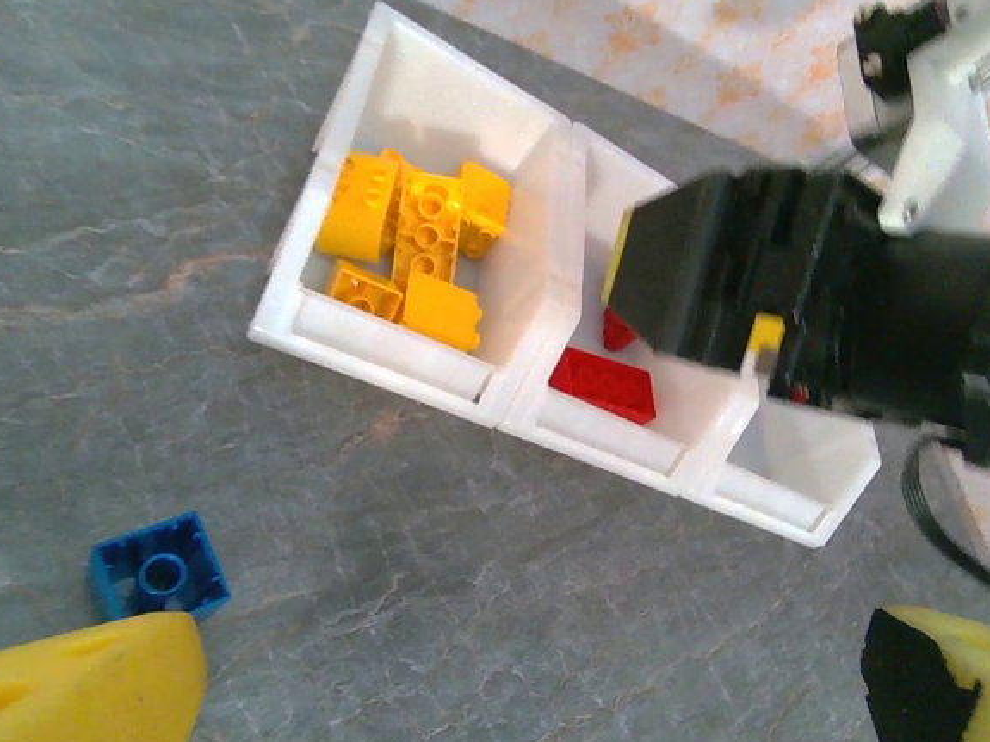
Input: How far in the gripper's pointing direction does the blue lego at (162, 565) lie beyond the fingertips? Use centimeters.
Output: approx. 10.0 cm
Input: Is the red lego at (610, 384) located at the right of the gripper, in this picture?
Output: yes
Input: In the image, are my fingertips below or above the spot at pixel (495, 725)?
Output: above
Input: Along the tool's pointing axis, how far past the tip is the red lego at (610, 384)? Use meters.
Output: approx. 0.283 m
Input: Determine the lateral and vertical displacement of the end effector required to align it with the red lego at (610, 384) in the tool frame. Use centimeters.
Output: right by 4.6 cm and down by 9.2 cm
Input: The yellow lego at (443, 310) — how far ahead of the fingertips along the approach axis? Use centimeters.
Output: approx. 24.7 cm
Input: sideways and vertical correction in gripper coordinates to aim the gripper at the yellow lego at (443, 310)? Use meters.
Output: left by 0.043 m and down by 0.036 m
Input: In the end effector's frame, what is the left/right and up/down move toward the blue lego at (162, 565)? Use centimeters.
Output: left by 11.8 cm and down by 7.2 cm
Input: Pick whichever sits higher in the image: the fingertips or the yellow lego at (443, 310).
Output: the yellow lego at (443, 310)
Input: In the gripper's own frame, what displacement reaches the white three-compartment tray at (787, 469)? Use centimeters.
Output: right by 17.3 cm, down by 17.0 cm and forward by 31.8 cm
